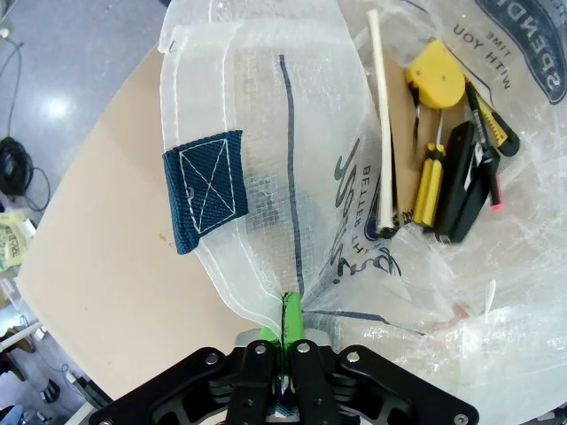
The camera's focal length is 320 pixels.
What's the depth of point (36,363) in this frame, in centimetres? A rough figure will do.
162 cm.
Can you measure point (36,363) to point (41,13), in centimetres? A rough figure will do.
231 cm.
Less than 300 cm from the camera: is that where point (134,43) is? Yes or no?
Yes.
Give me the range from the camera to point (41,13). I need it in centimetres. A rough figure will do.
123 cm.
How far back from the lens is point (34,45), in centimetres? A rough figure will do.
126 cm.
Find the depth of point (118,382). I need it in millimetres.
417 mm.
